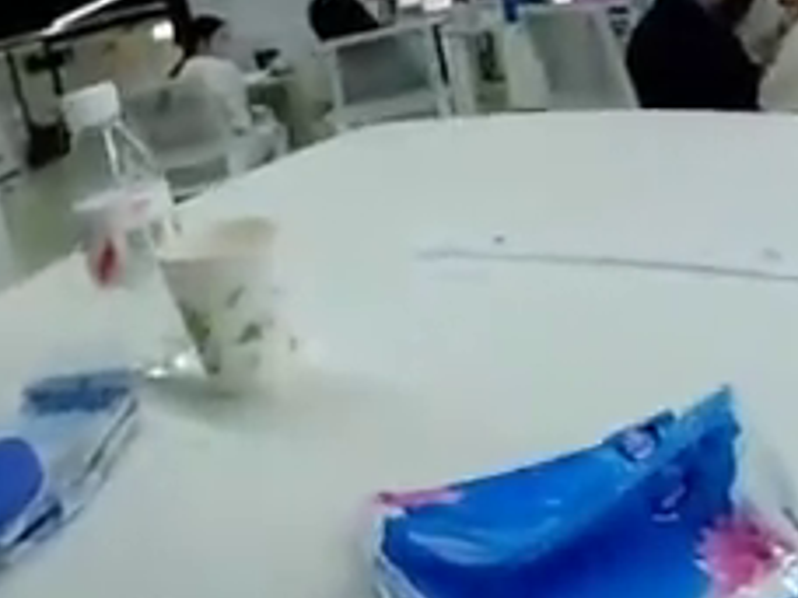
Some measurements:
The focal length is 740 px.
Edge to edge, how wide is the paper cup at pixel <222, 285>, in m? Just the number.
0.050
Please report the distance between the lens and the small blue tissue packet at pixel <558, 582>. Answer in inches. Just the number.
8.1
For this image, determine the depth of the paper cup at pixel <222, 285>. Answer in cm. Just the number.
35.7
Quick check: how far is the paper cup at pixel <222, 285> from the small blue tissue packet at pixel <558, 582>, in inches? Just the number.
8.6
